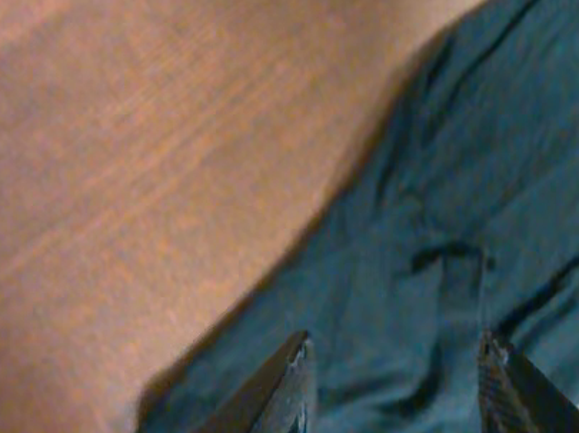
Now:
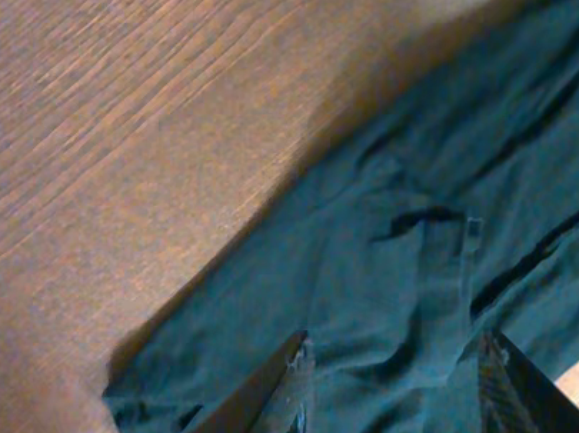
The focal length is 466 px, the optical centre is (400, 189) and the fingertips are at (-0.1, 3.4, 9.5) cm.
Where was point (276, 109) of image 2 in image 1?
[310, 149]
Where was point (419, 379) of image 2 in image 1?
[442, 412]
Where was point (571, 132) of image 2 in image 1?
[577, 170]
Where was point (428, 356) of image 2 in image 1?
[449, 389]
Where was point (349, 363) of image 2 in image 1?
[373, 398]
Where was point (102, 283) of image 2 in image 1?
[138, 317]
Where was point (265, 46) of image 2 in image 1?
[303, 91]
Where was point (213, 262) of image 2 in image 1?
[245, 297]
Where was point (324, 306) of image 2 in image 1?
[349, 342]
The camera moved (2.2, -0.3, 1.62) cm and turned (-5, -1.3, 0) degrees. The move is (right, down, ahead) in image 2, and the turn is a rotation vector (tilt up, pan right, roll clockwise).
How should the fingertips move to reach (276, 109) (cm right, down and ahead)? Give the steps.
In image 1: (310, 149)
Lens distortion: small
With the camera's turn undone = (310, 149) rotated by (5, 1.3, 0) degrees = (320, 108)
Shift in x = 320 - 276 = 44 px
Pixels from centre = 320 - 400 = -80 px
Depth = (focal length · move right - pixels from centre · move ahead) / shift = (466 · 2.2 - (-80) · 1.62) / 44 = (1025.2 - (-129.6)) / 44 = 1154.8 / 44 = 26.2 cm
Right of the camera = (x - centre x) · depth / focal length = (276 - 400) · 26.2 / 466 = -7.0 cm
Down from the camera = (y - centre y) · depth / focal length = (109 - 189) · 26.2 / 466 = -4.5 cm
From the fingertips = (right, down, depth) - fingertips = (-7.0, -4.5, 26.2) - (-0.1, 3.4, 9.5) = (-6.9, -7.9, 16.7) cm
Would closing now pinch that exact spot? no
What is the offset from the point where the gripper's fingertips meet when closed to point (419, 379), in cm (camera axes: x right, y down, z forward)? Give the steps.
In image 1: (442, 412)
Lens distortion: small
With the camera's turn undone = (442, 412) rotated by (5, 1.3, 0) degrees = (451, 364)
Shift in x = 451 - 419 = 32 px
Pixels from centre = 451 - 400 = 51 px
Depth = (focal length · move right - pixels from centre · move ahead) / shift = (466 · 2.2 - 51 · 1.62) / 32 = (1025.2 - 82.62) / 32 = 942.58 / 32 = 29.5 cm
Right of the camera = (x - centre x) · depth / focal length = (419 - 400) · 29.5 / 466 = 1.2 cm
Down from the camera = (y - centre y) · depth / focal length = (379 - 189) · 29.5 / 466 = 12.0 cm
From the fingertips = (right, down, depth) - fingertips = (1.2, 12.0, 29.5) - (-0.1, 3.4, 9.5) = (1.3, 8.6, 20.0) cm
Would closing now pinch that exact spot? no
